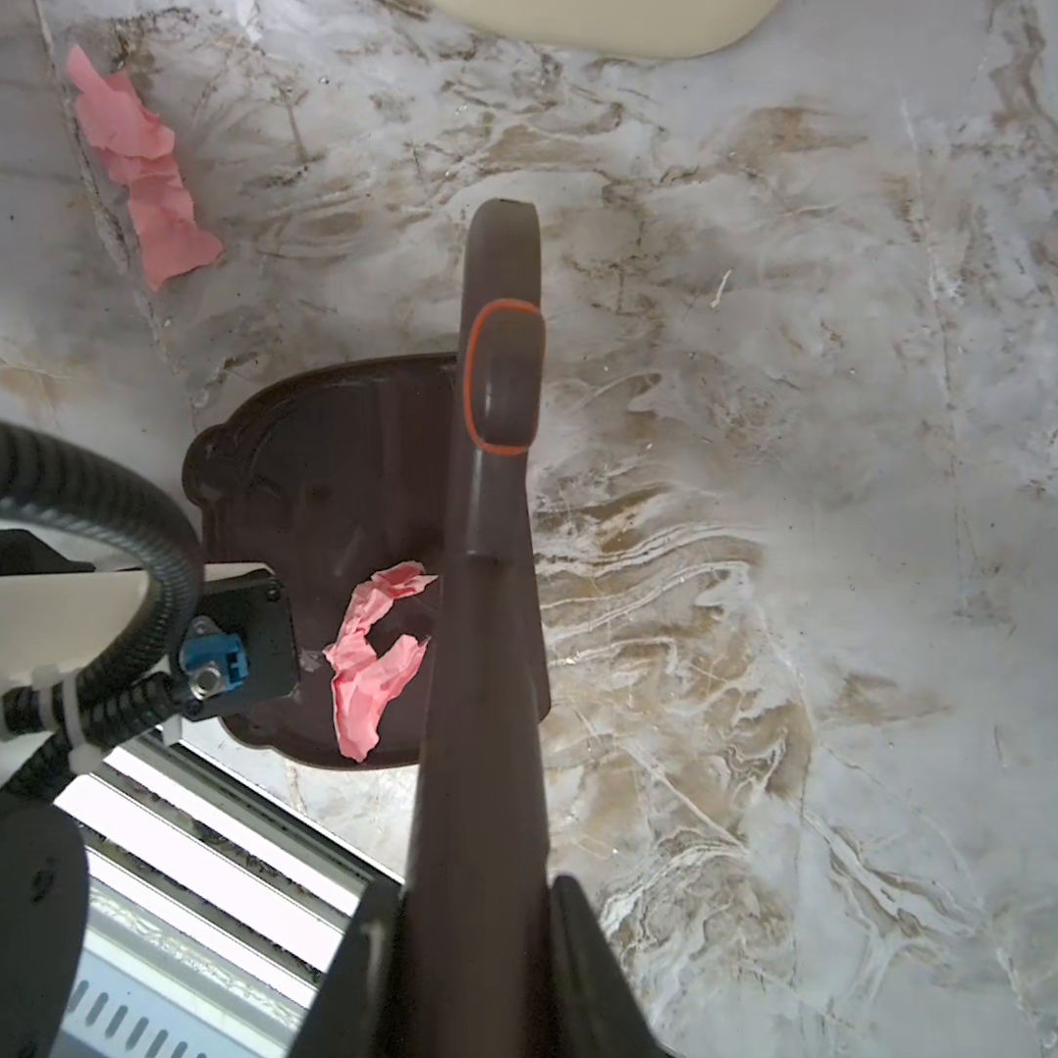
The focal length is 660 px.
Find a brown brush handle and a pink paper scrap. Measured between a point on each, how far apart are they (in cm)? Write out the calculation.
Brown brush handle: at (476, 1038), depth ≈ 6.9 cm
Pink paper scrap: at (129, 138), depth ≈ 30.3 cm
Gap in the image plane ≈ 27.0 cm
Depth gap = 30.3 − 6.9 = 23.4 cm
Distance = √(gap in the image plane² + depth gap²) = √(27.0² + 23.4²) = 35.7 cm
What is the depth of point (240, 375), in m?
0.310
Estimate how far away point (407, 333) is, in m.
0.312
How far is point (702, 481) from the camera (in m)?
0.319
